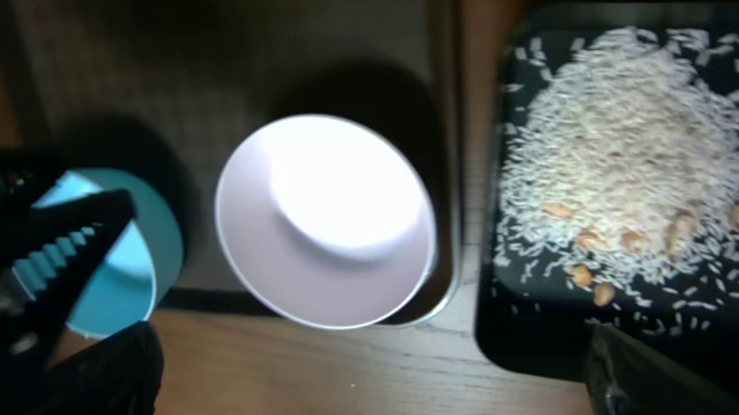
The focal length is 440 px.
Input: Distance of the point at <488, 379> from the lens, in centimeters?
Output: around 29.5 centimeters
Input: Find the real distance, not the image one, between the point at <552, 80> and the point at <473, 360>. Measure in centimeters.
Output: around 18.2 centimeters
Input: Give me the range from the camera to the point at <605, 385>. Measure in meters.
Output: around 0.088 meters
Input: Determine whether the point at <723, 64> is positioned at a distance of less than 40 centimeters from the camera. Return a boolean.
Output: true
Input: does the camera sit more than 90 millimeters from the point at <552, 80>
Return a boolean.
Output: true
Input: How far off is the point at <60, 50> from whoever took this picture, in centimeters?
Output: around 28.9 centimeters
